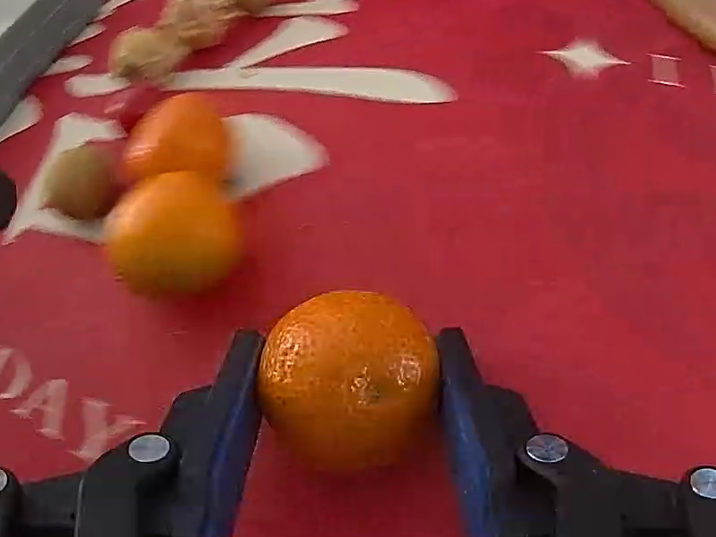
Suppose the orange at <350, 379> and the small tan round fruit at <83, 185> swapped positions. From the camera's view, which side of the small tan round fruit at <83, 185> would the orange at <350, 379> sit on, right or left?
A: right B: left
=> B
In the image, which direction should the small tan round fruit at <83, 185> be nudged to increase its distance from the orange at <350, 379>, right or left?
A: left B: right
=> A
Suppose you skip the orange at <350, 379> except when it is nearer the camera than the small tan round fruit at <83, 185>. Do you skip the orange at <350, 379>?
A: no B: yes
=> A
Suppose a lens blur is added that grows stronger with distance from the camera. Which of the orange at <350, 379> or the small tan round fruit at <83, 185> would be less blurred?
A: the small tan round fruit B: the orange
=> B
